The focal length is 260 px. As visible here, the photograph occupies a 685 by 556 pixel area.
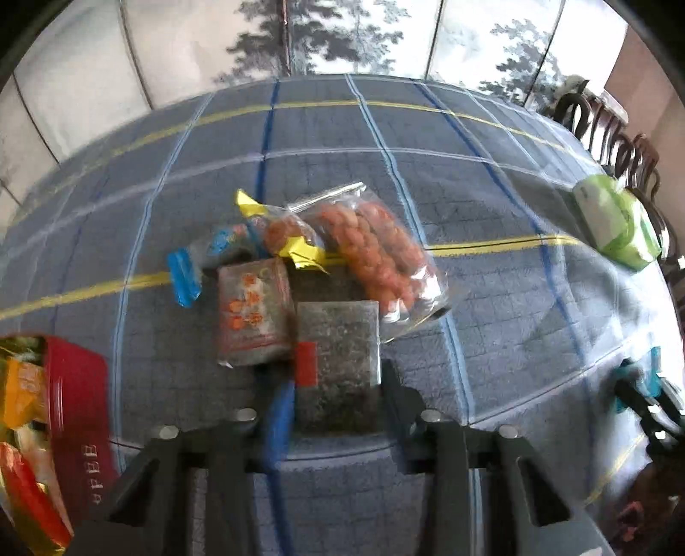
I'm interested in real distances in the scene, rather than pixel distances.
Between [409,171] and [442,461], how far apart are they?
204 mm

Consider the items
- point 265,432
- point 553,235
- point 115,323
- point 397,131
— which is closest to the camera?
point 265,432

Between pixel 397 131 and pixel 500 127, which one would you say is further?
pixel 500 127

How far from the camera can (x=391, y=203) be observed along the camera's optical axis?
0.18m

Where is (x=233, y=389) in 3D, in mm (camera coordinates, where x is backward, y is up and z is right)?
(-121, -49, -53)

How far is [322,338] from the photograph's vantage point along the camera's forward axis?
0.11 m

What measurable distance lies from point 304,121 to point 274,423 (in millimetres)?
267

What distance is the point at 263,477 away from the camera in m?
0.10

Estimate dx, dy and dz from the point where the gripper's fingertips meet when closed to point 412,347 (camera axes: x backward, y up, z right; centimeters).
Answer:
(-0.5, 0.7, 4.0)

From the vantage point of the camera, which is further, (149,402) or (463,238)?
(463,238)

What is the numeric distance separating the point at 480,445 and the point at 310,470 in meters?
0.08

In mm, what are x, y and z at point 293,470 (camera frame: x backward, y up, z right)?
(-106, -86, -22)

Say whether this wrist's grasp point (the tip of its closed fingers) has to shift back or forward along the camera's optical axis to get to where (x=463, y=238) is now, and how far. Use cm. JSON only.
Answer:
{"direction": "forward", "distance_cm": 3.6}

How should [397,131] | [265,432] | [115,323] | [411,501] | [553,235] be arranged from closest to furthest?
[265,432] → [411,501] → [115,323] → [553,235] → [397,131]

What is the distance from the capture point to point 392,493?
0.335 feet

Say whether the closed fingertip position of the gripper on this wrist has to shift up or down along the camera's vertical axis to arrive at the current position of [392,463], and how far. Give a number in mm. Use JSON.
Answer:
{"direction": "down", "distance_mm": 49}

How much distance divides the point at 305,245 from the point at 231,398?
0.286ft

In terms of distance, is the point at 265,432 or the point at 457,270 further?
the point at 457,270

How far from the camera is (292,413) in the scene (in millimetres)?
93

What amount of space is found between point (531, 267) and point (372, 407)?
0.521 ft

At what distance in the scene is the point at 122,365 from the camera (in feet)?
0.40

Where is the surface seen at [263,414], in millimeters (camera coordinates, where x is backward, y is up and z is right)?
(-78, -39, -24)

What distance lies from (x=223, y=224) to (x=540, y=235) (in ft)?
0.79

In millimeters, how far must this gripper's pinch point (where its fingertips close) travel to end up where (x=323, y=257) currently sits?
56

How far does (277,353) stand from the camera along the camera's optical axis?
0.11 metres

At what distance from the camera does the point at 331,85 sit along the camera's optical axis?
0.27m

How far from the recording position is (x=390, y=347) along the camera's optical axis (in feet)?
0.44
